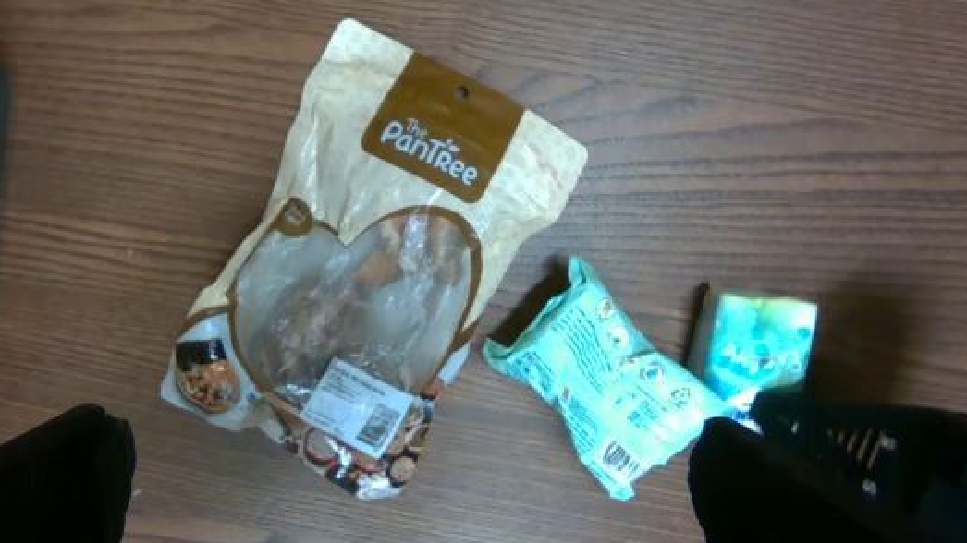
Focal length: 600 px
Question: In the camera image, which side of the teal packet seen at [635, 405], right or left, is the one farther from the gripper?
(1) left (2) right
Answer: 2

Question: Hand placement for shoving the teal packet seen at [635, 405] away from the gripper: right or left side of it, from the camera's view?
(1) right (2) left
Answer: 2

